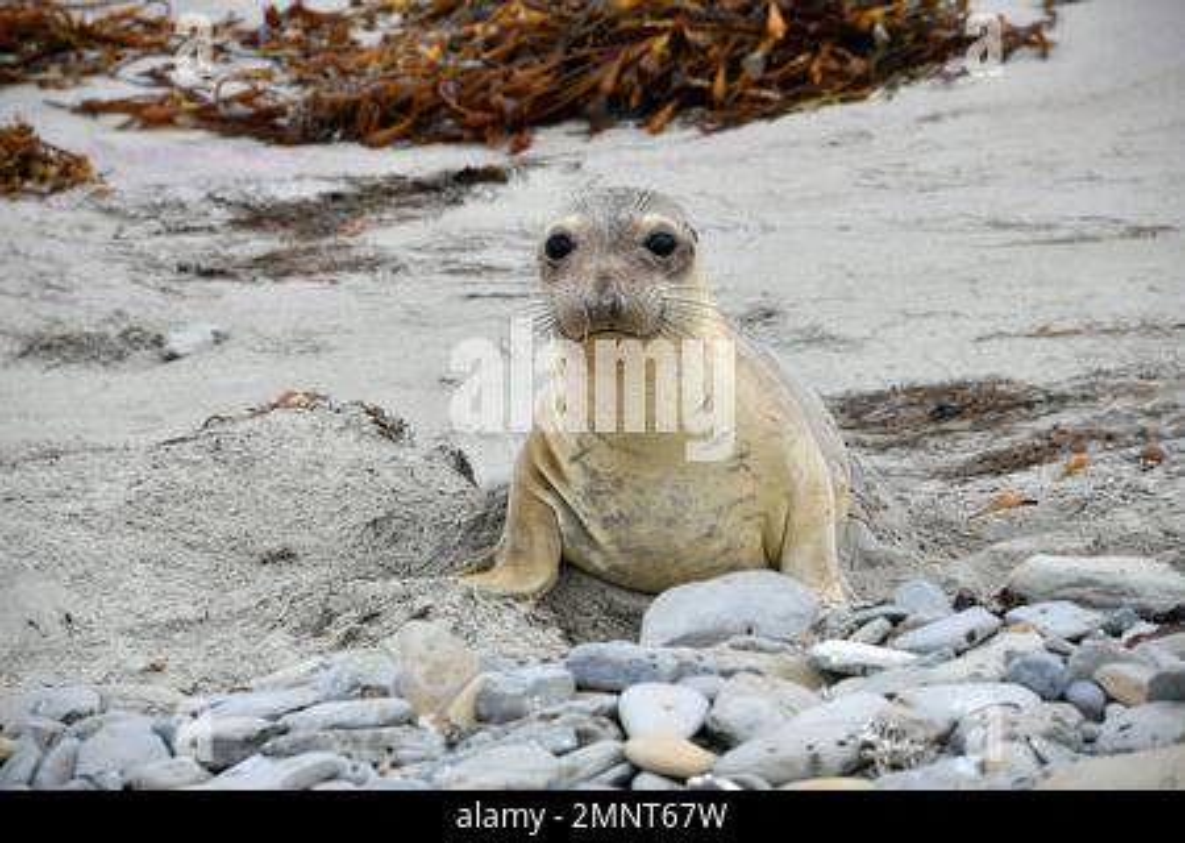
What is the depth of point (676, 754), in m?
3.092
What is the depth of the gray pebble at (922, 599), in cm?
396.7
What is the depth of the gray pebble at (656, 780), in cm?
305.3
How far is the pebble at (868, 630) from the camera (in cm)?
373.2
